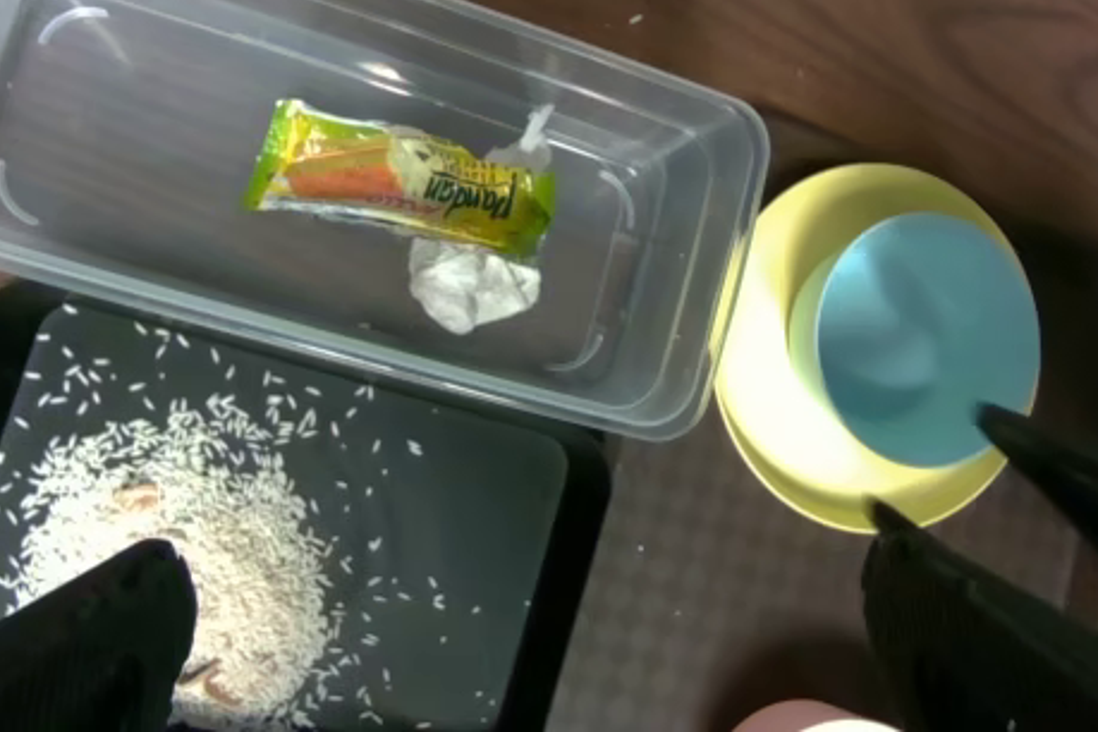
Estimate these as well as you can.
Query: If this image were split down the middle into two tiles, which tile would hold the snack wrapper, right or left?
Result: Left
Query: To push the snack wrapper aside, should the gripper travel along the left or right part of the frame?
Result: Left
